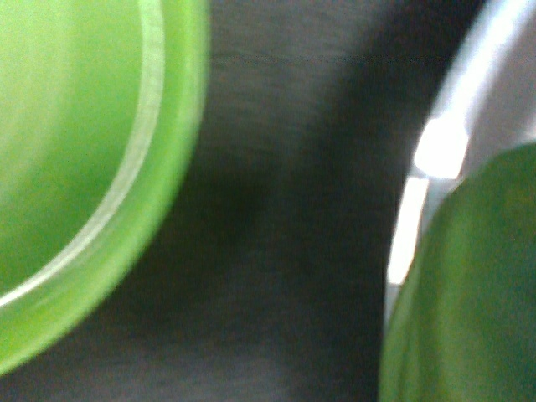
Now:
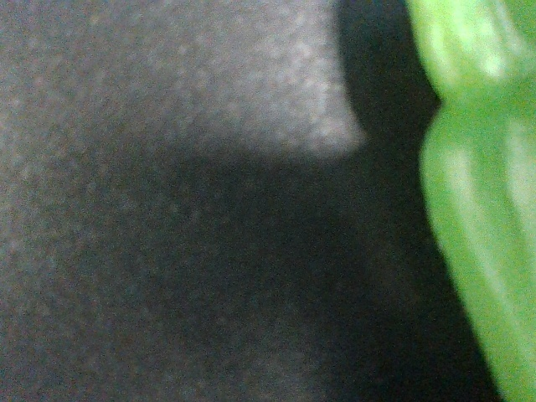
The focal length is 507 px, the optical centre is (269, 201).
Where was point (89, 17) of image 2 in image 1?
out of view
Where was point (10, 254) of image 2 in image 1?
out of view
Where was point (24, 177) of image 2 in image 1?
out of view
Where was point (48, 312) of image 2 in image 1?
out of view
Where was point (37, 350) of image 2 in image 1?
out of view
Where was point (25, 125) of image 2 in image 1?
out of view
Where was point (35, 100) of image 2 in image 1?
out of view
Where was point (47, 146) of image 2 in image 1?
out of view
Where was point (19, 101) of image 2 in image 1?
out of view
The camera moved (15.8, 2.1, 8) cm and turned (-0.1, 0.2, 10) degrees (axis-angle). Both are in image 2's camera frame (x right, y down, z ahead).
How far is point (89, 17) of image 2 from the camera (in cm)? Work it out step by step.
In image 1: out of view, so can't triangulate
Depth ≈ 5.1 cm
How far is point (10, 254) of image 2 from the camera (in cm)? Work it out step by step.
In image 1: out of view, so can't triangulate
Depth ≈ 5.1 cm
